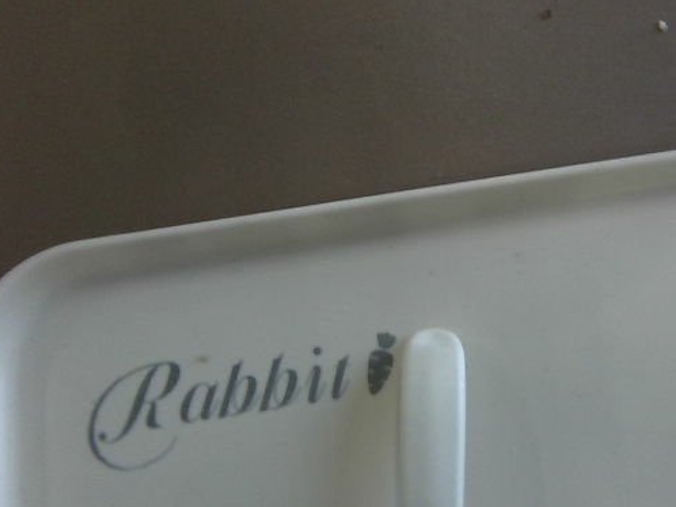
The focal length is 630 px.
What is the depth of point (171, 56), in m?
0.20
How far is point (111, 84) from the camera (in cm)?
19.8
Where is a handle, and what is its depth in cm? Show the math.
Position in the image: (435, 369)
Edge pixels: (399, 445), (464, 445)
Size in the image = 464 - 399 = 65 px
True size ≈ 1.8 cm
Distance = focal length * true size / size in the image = 630 * 1.8 / 65 = 17.4 cm
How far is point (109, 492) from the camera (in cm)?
17.0
